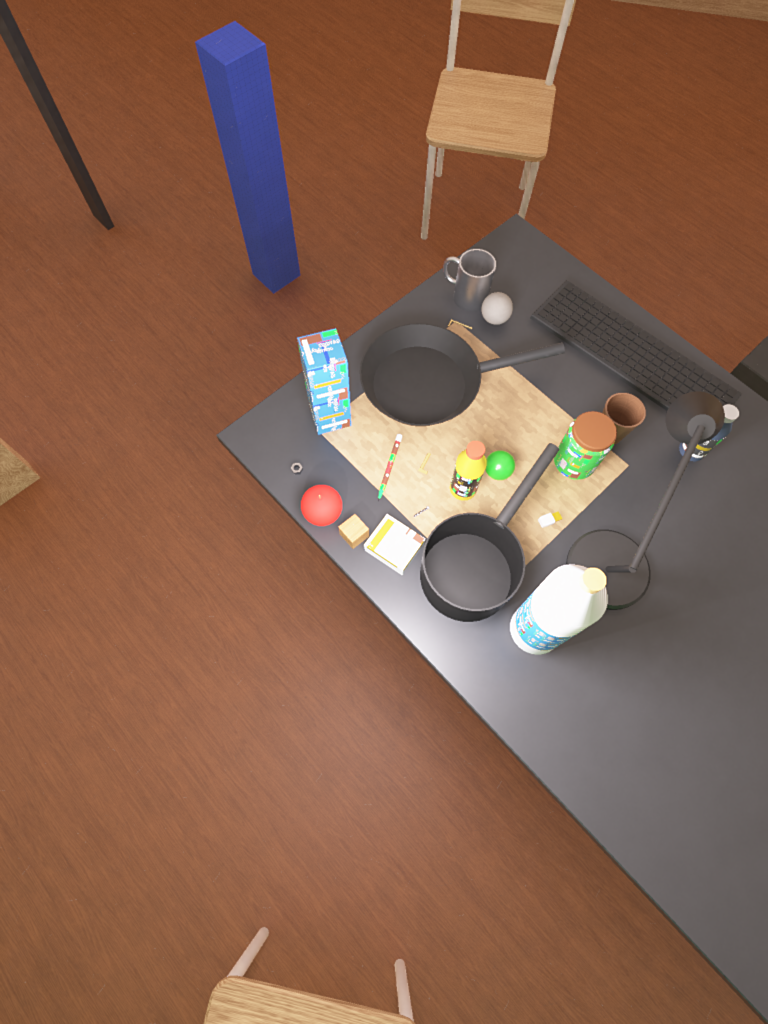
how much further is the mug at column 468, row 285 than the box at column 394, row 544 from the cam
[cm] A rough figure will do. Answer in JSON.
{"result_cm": 17}

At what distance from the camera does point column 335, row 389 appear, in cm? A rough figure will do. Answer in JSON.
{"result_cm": 109}

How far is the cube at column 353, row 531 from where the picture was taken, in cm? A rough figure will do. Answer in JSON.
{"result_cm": 110}

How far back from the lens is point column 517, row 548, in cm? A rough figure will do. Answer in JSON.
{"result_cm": 105}

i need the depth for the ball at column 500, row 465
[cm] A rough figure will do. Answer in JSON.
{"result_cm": 114}

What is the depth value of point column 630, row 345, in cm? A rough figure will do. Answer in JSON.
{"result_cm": 129}

